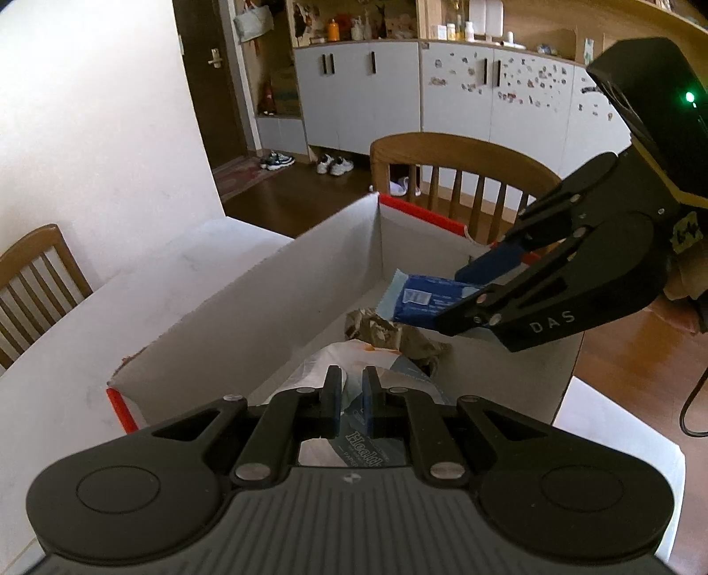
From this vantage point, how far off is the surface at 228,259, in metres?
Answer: I'd say 0.417m.
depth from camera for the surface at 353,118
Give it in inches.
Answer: The surface at 353,118 sits about 76.4in away.
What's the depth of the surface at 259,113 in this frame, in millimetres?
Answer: About 2478mm.
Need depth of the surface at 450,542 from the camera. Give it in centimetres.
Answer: The camera is 4.1cm from the surface at 450,542.
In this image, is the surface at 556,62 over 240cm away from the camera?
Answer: No.
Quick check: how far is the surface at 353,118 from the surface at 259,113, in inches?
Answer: 41.6in
